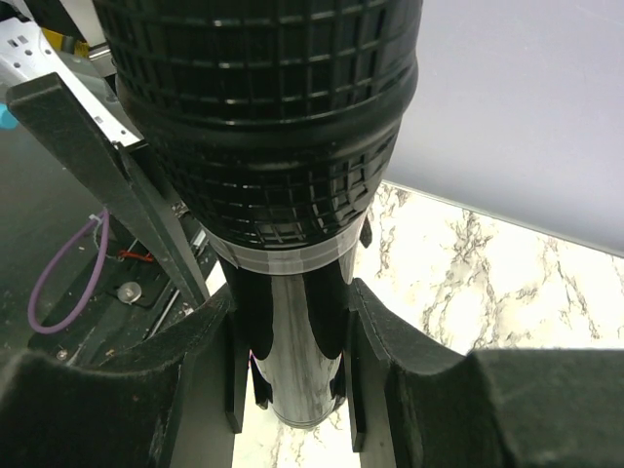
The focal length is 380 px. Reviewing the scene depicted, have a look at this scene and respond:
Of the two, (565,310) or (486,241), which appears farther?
(486,241)

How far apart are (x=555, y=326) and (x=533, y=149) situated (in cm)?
26.1

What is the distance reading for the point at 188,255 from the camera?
196 millimetres

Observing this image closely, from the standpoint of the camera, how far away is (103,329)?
0.469 meters

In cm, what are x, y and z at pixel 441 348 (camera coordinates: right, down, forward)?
(2.6, 2.3, 7.8)

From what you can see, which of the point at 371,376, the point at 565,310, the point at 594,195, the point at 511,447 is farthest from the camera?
the point at 594,195

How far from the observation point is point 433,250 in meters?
0.590

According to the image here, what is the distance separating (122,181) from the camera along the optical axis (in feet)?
0.549

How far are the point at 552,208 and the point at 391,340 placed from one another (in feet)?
2.248

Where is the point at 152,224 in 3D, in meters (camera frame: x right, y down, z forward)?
(-0.075, -0.005, 0.176)

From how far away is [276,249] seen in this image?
7.4 cm

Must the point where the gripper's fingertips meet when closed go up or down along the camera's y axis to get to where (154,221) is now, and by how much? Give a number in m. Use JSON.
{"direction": "up", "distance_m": 0.026}

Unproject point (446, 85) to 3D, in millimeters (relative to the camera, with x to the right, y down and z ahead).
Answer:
(186, -214, 539)

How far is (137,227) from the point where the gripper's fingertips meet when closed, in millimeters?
83

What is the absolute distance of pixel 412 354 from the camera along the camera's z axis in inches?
2.89

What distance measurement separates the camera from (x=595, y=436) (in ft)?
0.095

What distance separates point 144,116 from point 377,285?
513 mm

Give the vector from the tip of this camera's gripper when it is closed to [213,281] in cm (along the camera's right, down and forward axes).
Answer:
(-13.3, 4.2, 37.7)

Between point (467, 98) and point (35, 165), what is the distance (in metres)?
0.676

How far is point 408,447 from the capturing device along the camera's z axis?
2.39 inches

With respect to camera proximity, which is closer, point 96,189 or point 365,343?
point 365,343

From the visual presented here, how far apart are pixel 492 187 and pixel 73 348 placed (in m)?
0.660

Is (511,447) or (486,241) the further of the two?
(486,241)

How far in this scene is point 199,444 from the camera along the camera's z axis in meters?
0.077

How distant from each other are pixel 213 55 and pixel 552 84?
58.3cm

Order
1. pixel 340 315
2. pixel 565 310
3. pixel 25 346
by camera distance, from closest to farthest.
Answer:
1. pixel 340 315
2. pixel 25 346
3. pixel 565 310

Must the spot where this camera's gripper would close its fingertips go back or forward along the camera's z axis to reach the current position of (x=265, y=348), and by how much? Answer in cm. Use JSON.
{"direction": "back", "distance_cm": 3.3}
